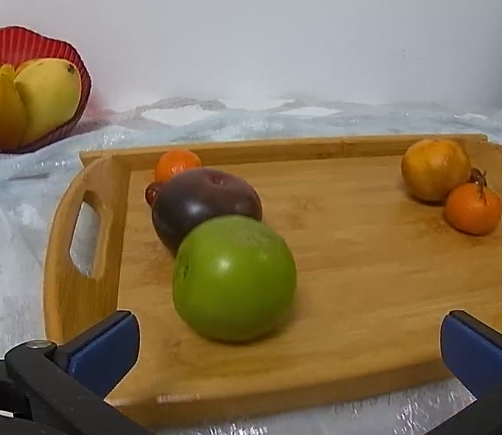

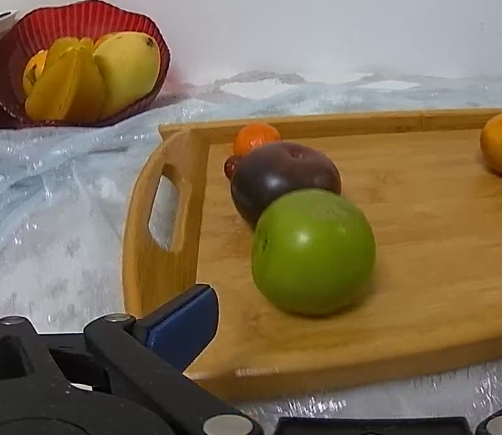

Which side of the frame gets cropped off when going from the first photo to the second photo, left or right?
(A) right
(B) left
A
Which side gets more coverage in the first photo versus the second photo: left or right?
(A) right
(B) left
A
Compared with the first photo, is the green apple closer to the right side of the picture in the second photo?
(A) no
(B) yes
B
